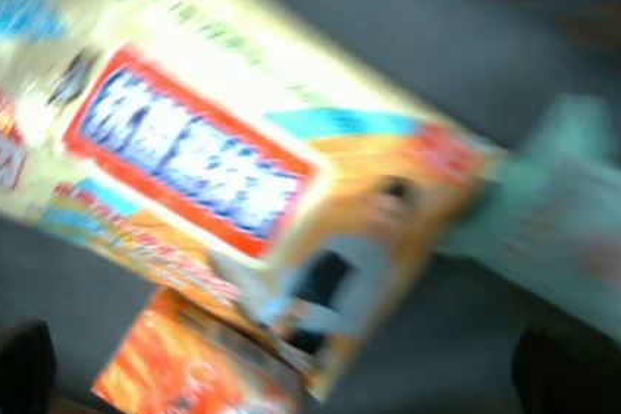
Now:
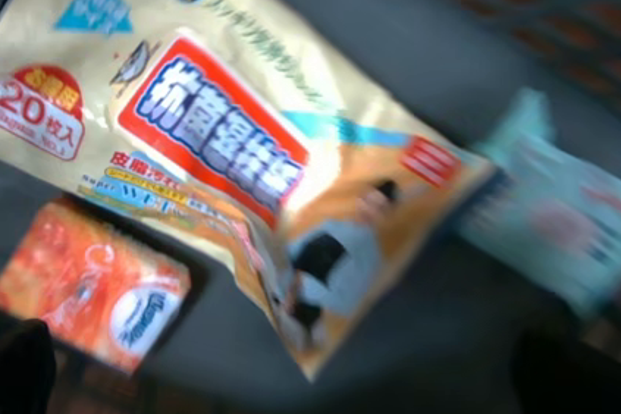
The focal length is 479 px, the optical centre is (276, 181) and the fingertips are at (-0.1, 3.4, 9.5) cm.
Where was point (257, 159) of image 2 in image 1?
[239, 174]
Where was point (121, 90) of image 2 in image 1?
[60, 110]
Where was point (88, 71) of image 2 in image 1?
[23, 87]
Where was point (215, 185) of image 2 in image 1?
[177, 211]
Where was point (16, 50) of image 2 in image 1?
out of view
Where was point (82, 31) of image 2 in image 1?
[11, 42]
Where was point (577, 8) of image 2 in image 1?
out of view
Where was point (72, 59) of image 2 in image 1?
[3, 75]
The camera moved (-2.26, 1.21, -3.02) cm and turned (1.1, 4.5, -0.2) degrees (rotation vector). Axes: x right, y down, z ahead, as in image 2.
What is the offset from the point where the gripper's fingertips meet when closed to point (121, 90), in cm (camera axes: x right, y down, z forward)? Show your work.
In image 1: (60, 110)
Lens distortion: small
With the camera's turn undone = (60, 110) rotated by (-1.1, -4.5, 0.2) degrees = (14, 116)
Parallax in x = 14 - 121 = -107 px
Pixels from centre = 14 - 276 = -262 px
Depth = (focal length · move right - pixels from centre · move ahead) / parallax = (479 · (-2.26) - (-262) · (-3.02)) / (-107) = (-1082.54 - 791.24) / (-107) = -1873.78 / (-107) = 17.5 cm
Right of the camera = (x - centre x) · depth / focal length = (121 - 276) · 17.5 / 479 = -5.7 cm
Down from the camera = (y - centre y) · depth / focal length = (90 - 181) · 17.5 / 479 = -3.3 cm
From the fingertips = (right, down, depth) - fingertips = (-5.7, -3.3, 17.5) - (-0.1, 3.4, 9.5) = (-5.6, -6.7, 8.0) cm
Between the fingers? no
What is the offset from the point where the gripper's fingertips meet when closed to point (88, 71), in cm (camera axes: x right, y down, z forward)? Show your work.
In image 1: (23, 87)
Lens distortion: small
With the camera's turn undone = (23, 87) rotated by (-1.1, -4.5, 0.2) degrees = (-26, 91)
Parallax in x = -26 - 88 = -114 px
Pixels from centre = -26 - 276 = -302 px
Depth = (focal length · move right - pixels from centre · move ahead) / parallax = (479 · (-2.26) - (-302) · (-3.02)) / (-114) = (-1082.54 - 912.04) / (-114) = -1994.58 / (-114) = 17.5 cm
Right of the camera = (x - centre x) · depth / focal length = (88 - 276) · 17.5 / 479 = -6.9 cm
Down from the camera = (y - centre y) · depth / focal length = (71 - 181) · 17.5 / 479 = -4.0 cm
From the fingertips = (right, down, depth) - fingertips = (-6.9, -4.0, 17.5) - (-0.1, 3.4, 9.5) = (-6.8, -7.4, 8.0) cm
Between the fingers? no
